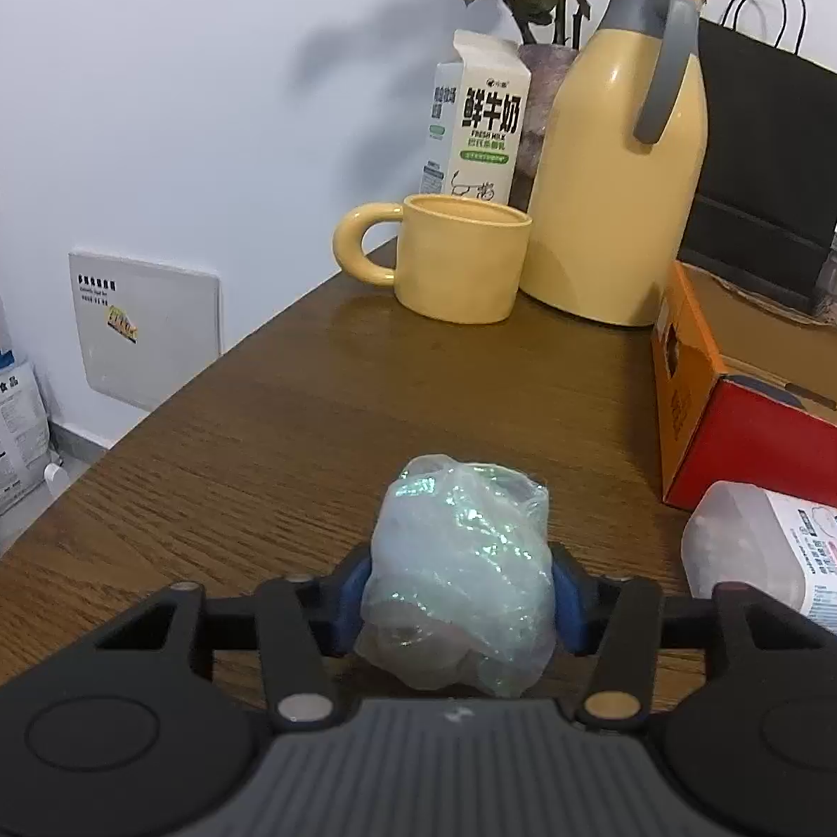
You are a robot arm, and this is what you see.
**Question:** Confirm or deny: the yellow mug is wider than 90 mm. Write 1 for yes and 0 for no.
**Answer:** 1

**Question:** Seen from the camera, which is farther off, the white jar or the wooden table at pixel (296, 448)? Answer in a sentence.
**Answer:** The wooden table is the farther one.

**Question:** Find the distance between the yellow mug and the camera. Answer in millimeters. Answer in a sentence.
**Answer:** It's roughly 342 mm from the lens.

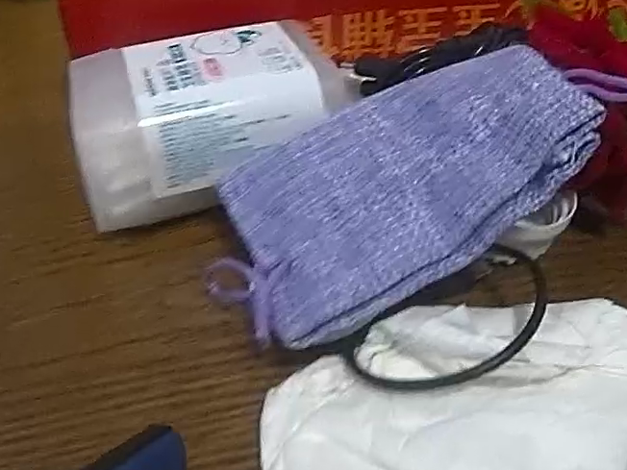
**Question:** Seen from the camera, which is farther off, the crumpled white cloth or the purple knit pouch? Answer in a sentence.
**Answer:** The purple knit pouch is the farther one.

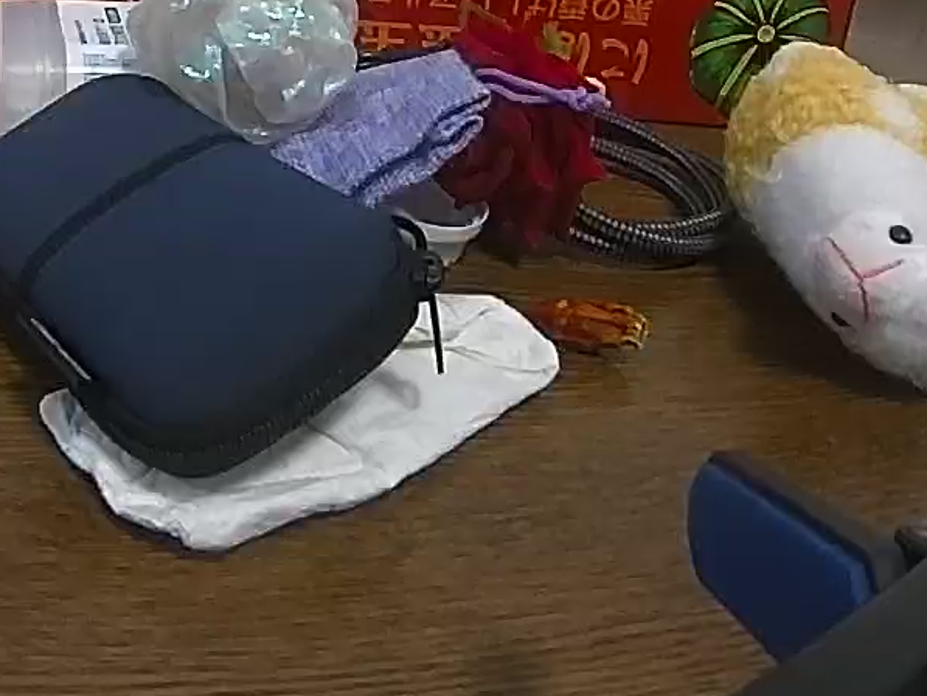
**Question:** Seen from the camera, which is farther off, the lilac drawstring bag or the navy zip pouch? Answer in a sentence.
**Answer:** The lilac drawstring bag is the farther one.

